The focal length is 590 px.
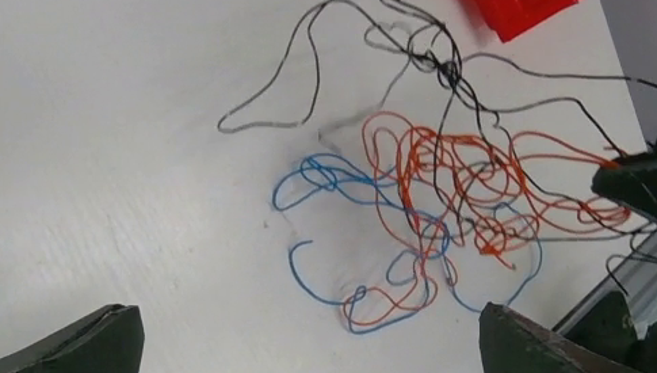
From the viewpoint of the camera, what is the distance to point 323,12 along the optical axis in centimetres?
46.9

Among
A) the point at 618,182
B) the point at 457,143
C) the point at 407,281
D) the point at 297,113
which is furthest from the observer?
the point at 457,143

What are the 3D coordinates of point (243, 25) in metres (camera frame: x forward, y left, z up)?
(0.430, 0.061, 0.114)

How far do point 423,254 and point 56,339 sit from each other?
1.339 ft

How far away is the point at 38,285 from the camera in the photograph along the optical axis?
0.33 metres

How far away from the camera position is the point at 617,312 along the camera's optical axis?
627 mm

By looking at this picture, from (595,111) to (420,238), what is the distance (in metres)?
0.29

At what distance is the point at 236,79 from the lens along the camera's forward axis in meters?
0.42

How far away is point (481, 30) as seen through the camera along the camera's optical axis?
56.7 cm

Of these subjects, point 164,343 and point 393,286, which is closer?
point 164,343

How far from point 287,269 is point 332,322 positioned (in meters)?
0.06

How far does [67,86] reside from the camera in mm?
357

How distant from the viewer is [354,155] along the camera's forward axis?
0.47 metres

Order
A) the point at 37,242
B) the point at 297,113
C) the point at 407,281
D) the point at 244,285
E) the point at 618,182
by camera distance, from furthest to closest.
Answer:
1. the point at 407,281
2. the point at 297,113
3. the point at 244,285
4. the point at 37,242
5. the point at 618,182

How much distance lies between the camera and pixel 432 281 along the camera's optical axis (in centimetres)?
49.8

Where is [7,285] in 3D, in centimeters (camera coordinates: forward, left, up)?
(32.4, 18.3, -5.6)

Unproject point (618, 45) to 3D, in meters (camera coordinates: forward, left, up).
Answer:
(0.731, -0.348, 0.168)

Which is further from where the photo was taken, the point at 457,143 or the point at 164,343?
the point at 457,143

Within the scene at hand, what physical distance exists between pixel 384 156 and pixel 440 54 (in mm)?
117

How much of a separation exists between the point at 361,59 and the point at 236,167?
0.478ft

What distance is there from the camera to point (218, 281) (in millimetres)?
393

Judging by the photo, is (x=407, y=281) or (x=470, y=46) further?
(x=470, y=46)

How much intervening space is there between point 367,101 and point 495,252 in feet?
0.62
